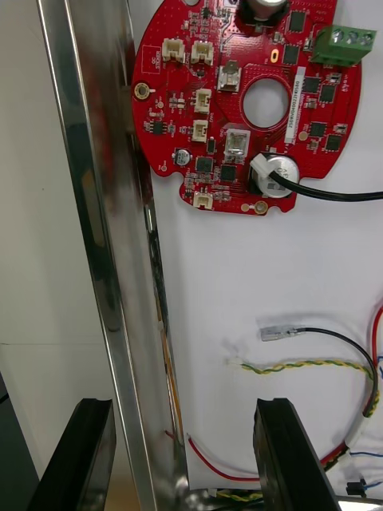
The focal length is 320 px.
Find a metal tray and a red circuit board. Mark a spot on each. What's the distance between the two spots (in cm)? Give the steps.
Metal tray: at (88, 200), depth ≈ 12.3 cm
Red circuit board: at (246, 103), depth ≈ 12.9 cm
Difference in the image plane ≈ 7.5 cm
Depth difference = 12.9 - 12.3 = 0.6 cm
Straight-line distance = √(difference in the image plane² + depth difference²) = √(7.5² + 0.6²) = 7.5 cm
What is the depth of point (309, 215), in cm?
14.1
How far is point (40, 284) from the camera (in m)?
0.18
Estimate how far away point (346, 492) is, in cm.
19.2
